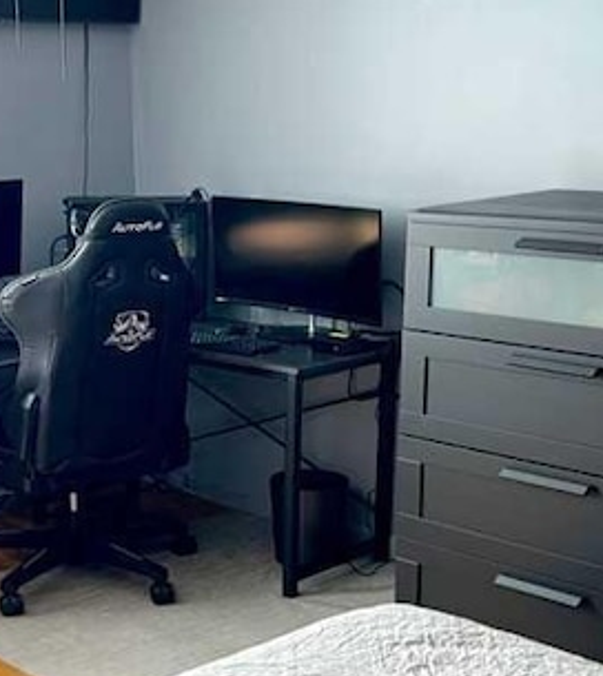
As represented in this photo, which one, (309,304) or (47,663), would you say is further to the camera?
(309,304)

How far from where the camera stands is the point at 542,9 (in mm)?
3654

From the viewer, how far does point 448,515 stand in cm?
334

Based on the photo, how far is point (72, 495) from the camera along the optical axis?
390 cm

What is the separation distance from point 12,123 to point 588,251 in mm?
2349

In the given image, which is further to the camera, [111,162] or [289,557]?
[111,162]

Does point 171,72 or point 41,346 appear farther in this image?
point 171,72

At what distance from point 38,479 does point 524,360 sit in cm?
141

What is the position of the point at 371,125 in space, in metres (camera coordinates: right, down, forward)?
(0.21, -0.66, 4.14)

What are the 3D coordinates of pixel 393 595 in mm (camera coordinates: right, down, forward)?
(263, 741, 3795)

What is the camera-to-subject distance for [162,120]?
479cm

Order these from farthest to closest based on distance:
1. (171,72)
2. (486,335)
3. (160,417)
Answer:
1. (171,72)
2. (160,417)
3. (486,335)

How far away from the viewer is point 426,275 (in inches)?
130

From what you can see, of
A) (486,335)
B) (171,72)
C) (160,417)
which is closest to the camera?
(486,335)

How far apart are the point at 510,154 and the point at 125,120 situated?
5.53ft

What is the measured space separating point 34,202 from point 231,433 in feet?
3.55

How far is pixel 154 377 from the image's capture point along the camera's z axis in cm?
373

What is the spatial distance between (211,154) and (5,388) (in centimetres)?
113

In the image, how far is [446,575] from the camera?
337 cm

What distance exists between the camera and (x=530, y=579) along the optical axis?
3208 mm

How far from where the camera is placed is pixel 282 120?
439 cm

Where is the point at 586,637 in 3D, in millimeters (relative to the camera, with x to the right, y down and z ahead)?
(667, 705, 3129)

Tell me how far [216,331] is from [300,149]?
2.17 feet
